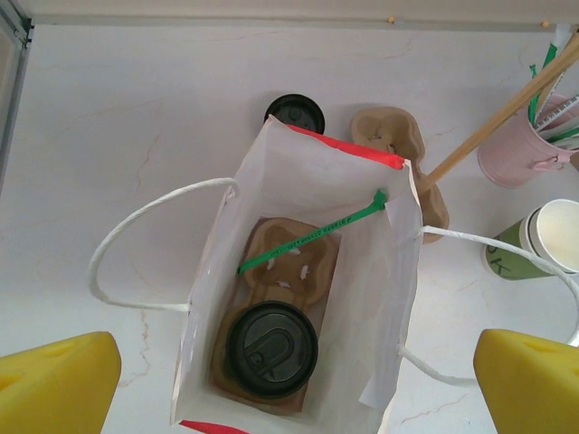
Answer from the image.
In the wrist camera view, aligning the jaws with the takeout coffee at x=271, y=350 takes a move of 1.9 cm to the left and 17.9 cm down.
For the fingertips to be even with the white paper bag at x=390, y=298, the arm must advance 13.7 cm.
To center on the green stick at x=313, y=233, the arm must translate right.
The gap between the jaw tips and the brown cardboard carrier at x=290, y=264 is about 39.3 cm.
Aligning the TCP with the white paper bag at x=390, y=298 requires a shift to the right.
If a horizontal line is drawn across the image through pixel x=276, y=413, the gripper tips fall above it.
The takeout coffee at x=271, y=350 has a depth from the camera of 32.4 cm.
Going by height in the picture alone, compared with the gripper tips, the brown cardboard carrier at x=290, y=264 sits higher.
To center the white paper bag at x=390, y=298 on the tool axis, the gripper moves 7.0 cm to the right and 9.3 cm down.
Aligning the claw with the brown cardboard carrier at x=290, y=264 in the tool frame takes 0.3 cm to the left and 19.7 cm down.
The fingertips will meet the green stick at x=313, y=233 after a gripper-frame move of 2.1 cm to the right, 10.4 cm down and 25.7 cm forward.
